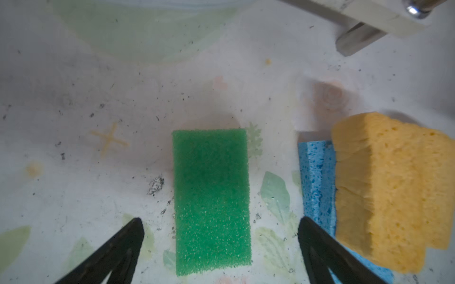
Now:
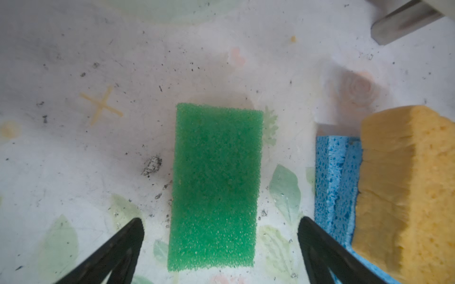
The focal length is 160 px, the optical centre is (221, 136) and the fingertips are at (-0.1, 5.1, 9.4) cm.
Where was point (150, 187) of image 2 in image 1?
[155, 205]
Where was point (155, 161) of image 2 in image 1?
[158, 181]
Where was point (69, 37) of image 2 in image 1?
[78, 85]
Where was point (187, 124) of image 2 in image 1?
[182, 147]
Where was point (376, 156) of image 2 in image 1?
[345, 156]
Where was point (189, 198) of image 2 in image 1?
[190, 210]
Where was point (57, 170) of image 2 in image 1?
[76, 198]
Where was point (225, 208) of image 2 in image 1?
[221, 215]
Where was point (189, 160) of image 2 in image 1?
[187, 177]
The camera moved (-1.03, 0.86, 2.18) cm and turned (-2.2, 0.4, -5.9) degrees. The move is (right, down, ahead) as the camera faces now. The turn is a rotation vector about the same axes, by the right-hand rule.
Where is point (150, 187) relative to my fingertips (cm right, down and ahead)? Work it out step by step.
In image 1: (155, 205)
Lens distortion: small
Without the rotation = (155, 205) rotated by (2.2, -0.4, 5.9) degrees = (148, 191)
Disparity in y = 191 - 187 = 4 px, too small to triangulate
Depth ≈ 13.3 cm
Right of the camera ≈ -6.0 cm
Down from the camera ≈ 4.0 cm
Offset = (right, down, depth) - fingertips = (-6.0, 4.0, 13.3) - (-0.1, 5.1, 9.4) = (-5.9, -1.1, 3.9) cm
Is that point where the fingertips would close? no
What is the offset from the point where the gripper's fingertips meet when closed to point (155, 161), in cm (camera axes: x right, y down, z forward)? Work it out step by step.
In image 1: (158, 181)
Lens distortion: small
Without the rotation = (158, 181) rotated by (2.2, -0.4, 5.9) degrees = (153, 168)
Disparity in y = 168 - 161 = 7 px, too small to triangulate
Depth ≈ 13.3 cm
Right of the camera ≈ -5.5 cm
Down from the camera ≈ 1.9 cm
Offset = (right, down, depth) - fingertips = (-5.5, 1.9, 13.3) - (-0.1, 5.1, 9.4) = (-5.4, -3.2, 3.9) cm
Is that point where the fingertips would close? no
